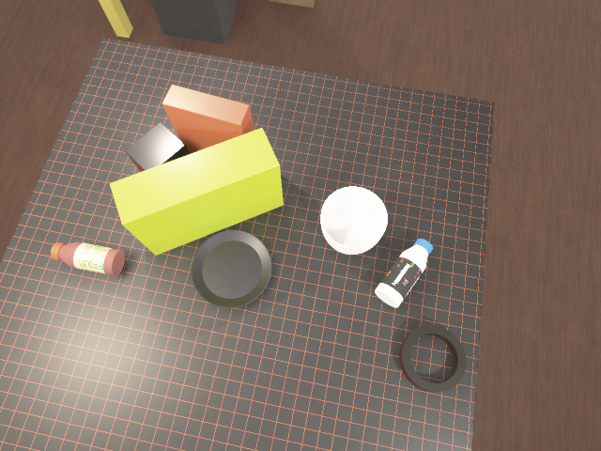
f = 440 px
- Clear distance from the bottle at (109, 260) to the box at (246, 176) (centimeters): 4.6
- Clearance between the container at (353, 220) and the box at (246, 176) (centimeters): 7.4
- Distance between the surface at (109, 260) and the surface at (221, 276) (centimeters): 18.6
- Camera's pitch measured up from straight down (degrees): 20
